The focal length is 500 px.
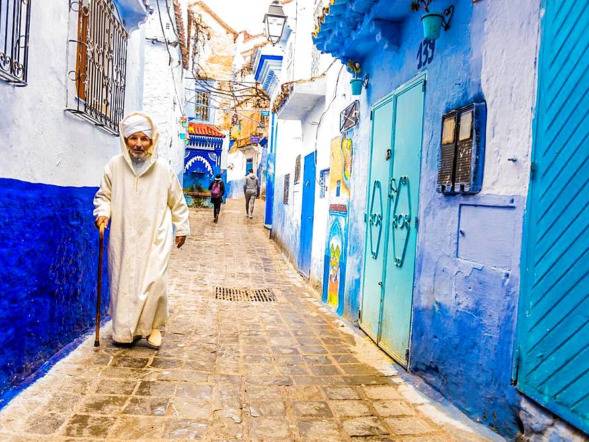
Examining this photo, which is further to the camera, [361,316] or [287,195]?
[287,195]

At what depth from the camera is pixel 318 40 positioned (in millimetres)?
6528

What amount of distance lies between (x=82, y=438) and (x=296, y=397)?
1.41m

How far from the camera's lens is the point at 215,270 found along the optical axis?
9.42 metres

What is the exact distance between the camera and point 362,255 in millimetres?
5774

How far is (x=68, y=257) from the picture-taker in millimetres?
4249

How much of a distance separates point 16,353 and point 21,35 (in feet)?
6.85

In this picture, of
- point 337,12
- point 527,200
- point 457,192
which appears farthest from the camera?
point 337,12

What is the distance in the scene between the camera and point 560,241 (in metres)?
2.53

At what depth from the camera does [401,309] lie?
4520 mm

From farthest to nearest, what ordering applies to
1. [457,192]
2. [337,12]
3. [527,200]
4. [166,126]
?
[166,126] > [337,12] > [457,192] > [527,200]

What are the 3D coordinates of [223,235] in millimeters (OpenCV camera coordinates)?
(-2055, 413, 14553)

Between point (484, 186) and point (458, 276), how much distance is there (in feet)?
2.22

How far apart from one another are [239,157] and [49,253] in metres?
36.0

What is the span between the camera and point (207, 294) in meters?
7.31

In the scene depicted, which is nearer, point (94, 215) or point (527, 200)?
point (527, 200)

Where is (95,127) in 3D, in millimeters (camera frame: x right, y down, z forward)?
(-2009, -945, 5057)

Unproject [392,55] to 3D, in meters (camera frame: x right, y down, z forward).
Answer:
(1.03, -1.73, 5.26)

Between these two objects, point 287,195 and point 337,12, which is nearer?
point 337,12

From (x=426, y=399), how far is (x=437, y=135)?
201 cm

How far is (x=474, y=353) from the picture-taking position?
10.6 ft

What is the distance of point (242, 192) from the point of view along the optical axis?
129 ft

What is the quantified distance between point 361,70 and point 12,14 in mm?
4167
